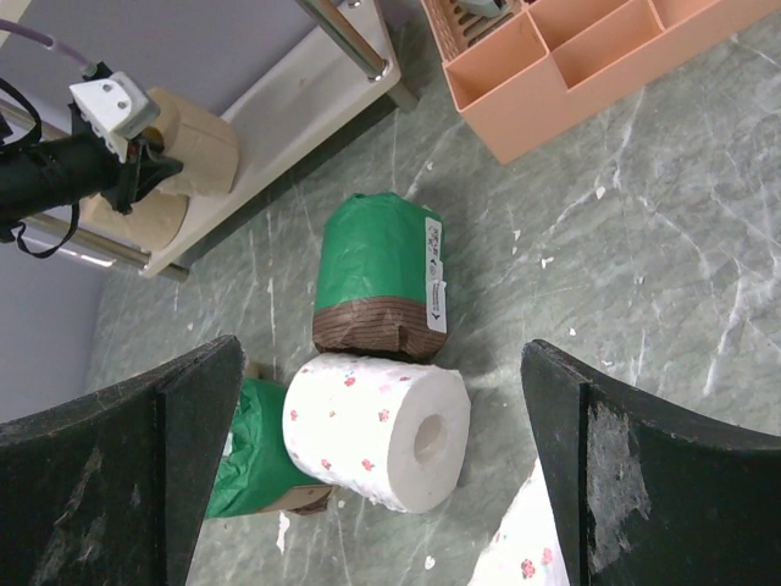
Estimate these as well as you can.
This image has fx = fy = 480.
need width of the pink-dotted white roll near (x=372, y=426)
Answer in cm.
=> 9.9 centimeters
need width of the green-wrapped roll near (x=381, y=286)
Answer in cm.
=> 10.9 centimeters
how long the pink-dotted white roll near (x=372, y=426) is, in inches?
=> 5.8 inches
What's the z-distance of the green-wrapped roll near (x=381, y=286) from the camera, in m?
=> 0.384 meters
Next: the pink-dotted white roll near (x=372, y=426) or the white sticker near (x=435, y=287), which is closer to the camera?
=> the pink-dotted white roll
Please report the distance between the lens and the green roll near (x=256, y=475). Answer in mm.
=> 380 millimeters
